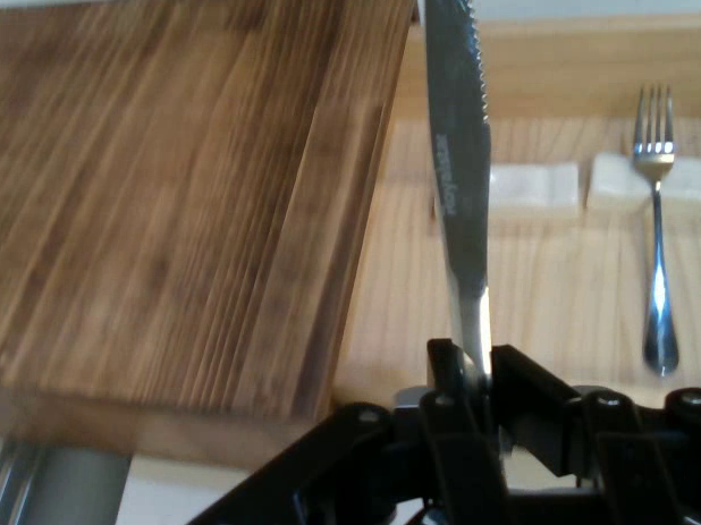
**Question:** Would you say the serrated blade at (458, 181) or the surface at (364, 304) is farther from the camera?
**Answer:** The surface at (364, 304).

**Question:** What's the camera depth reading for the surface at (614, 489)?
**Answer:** Around 9.9 centimeters.

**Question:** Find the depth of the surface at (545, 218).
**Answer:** Around 51.7 centimeters.

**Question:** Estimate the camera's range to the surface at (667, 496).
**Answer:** Around 9.7 centimeters.

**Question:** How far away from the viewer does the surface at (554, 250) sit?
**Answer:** Around 50.8 centimeters.

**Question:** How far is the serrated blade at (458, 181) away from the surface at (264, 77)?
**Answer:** Around 37.9 centimeters.

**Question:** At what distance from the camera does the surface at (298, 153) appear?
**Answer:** Around 46.4 centimeters.

